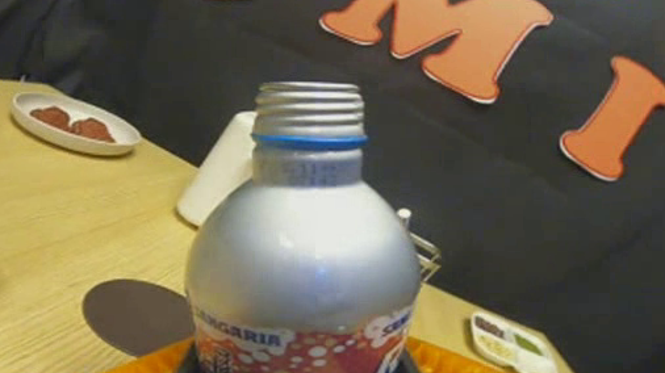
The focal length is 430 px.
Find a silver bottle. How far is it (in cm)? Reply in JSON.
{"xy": [305, 264], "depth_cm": 9.6}
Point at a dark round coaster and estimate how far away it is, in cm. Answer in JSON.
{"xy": [136, 313], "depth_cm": 27.3}
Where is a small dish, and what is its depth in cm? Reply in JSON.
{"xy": [30, 100], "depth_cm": 52.3}
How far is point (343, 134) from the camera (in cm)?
10.2
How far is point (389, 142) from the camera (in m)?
0.69
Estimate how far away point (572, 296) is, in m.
0.64
